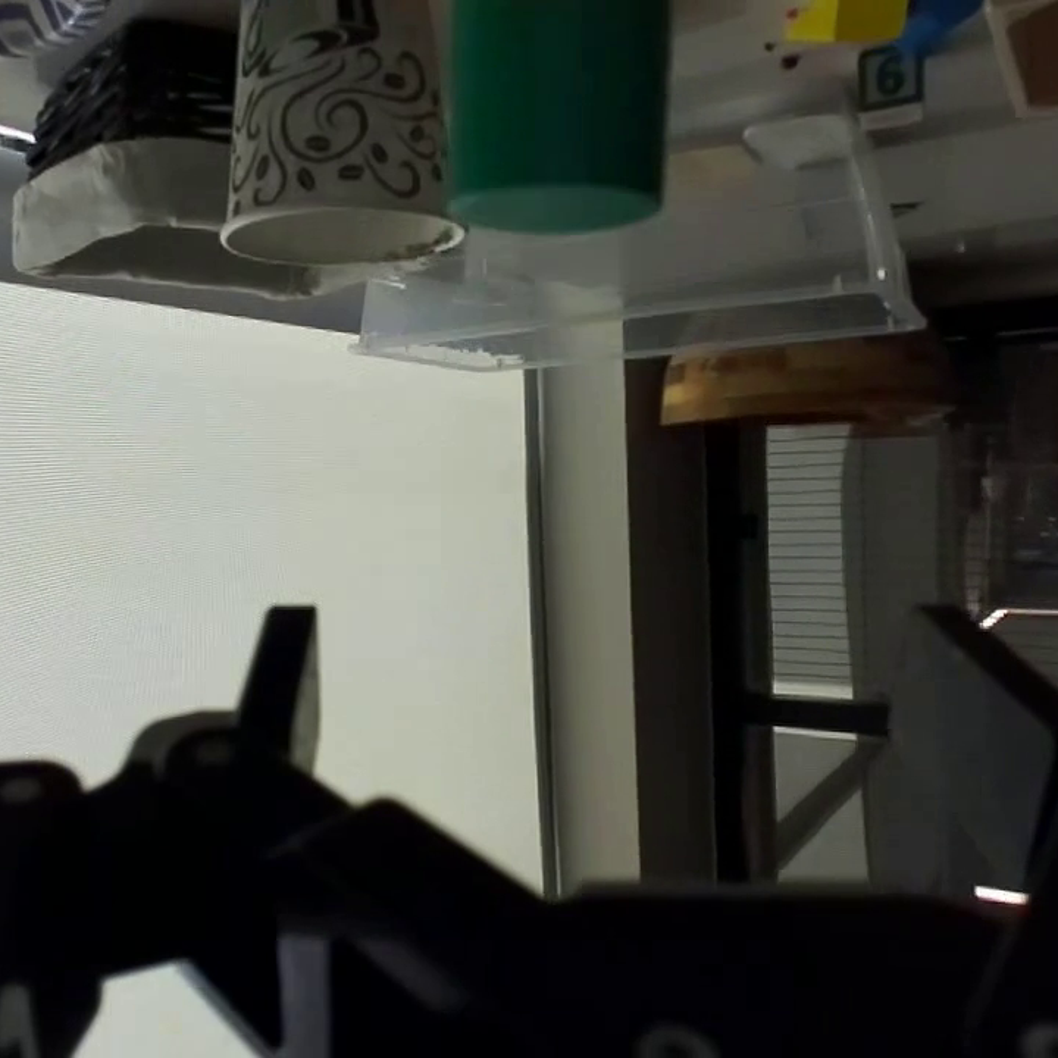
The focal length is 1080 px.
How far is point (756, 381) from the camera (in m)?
1.01
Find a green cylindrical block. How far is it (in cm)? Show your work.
Pixel: (560, 60)
Edge pixels: (451, 116), (666, 116)
Size in pixels = 666 - 451 = 215 px
Physical size ≈ 2.6 cm
Depth = focal length · physical size / size in pixels = 1080 · 2.6 / 215 = 13.1 cm
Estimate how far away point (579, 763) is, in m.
1.21
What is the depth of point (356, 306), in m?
0.96
